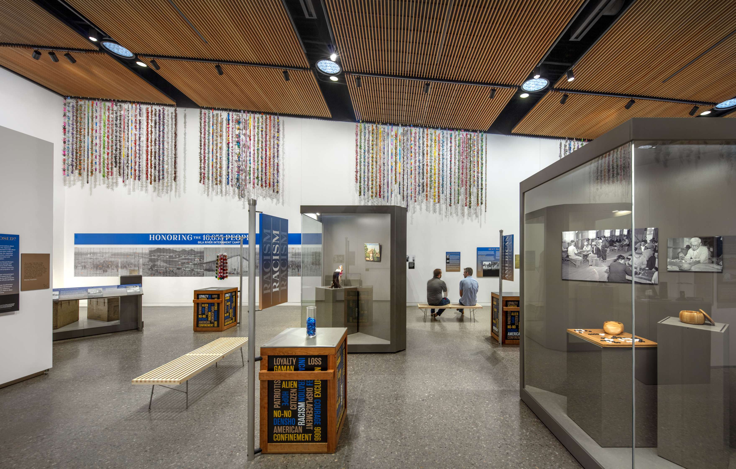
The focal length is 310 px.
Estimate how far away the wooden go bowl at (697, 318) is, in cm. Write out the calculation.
Edges: (679, 318), (713, 320)
Actual size: about 22.2 cm
Size in pixels = sqrt((713 - 679)^2 + (320 - 318)^2) = 34 px
Distance = focal length * actual size / size in pixels = 310 * 22.2 / 34 = 202.4 cm
